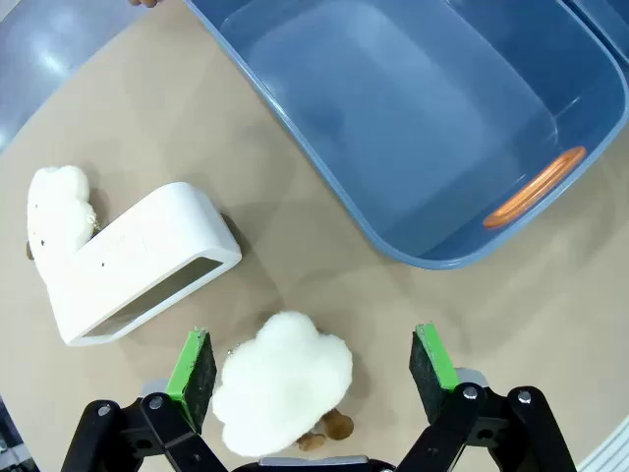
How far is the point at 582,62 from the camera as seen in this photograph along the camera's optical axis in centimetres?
16.6

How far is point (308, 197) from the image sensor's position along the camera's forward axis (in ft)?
0.821

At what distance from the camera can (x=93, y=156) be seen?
276mm

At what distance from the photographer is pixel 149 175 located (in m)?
0.266

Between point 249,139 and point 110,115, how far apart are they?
0.146m

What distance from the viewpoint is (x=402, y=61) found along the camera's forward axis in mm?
249

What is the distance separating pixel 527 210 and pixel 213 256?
17.1 cm

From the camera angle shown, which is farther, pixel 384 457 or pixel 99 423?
pixel 384 457

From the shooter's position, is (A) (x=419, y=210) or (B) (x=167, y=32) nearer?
(A) (x=419, y=210)

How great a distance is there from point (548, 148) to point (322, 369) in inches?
9.03

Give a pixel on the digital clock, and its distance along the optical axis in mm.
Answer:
(139, 261), 184 mm

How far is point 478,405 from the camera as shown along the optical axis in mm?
88

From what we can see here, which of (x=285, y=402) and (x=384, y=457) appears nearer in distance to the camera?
(x=285, y=402)

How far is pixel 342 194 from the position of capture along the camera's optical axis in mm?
149

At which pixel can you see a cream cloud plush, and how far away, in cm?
(282,383), 19.6 cm

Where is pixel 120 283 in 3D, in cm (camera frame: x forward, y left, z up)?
(18.3, 11.1, -2.4)

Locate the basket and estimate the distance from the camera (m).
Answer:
(412, 129), 0.242 m

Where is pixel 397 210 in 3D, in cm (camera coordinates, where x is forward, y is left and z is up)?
(23.6, -5.6, 2.1)

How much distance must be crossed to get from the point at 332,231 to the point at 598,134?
18.7 centimetres

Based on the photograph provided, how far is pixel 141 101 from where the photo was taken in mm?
276
